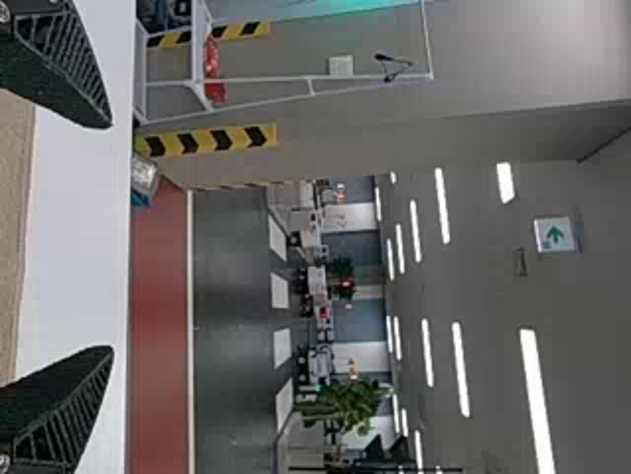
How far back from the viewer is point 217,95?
2.114 meters

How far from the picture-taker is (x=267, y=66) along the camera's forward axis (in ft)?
7.620

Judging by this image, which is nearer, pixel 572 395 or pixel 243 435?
pixel 572 395

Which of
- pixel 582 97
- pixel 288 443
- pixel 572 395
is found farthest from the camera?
pixel 288 443

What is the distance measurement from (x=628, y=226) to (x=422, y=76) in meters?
1.511

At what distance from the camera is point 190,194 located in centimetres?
328.7

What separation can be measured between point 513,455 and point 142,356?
400.3 cm

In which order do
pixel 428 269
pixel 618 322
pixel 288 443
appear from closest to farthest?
1. pixel 618 322
2. pixel 288 443
3. pixel 428 269

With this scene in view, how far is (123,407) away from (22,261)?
24.6cm

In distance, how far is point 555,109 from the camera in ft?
7.149

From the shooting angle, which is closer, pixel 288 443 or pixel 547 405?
pixel 547 405

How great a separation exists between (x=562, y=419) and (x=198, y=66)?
11.758 ft

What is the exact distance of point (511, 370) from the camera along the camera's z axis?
14.552 ft

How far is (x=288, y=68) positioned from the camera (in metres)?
2.308

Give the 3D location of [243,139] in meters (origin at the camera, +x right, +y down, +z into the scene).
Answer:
(-0.391, -0.525, 2.277)

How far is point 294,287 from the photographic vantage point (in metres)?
9.916

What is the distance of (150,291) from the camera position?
249.6 centimetres

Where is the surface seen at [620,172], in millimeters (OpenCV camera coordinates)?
(1715, -364, 2541)

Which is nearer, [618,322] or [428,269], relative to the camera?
[618,322]

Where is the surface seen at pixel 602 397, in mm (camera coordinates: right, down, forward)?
(1833, 1032, 2882)

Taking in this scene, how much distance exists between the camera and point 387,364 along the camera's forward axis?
11.761 m

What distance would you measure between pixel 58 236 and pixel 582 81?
245.7cm

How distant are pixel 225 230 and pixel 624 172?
10.500 ft
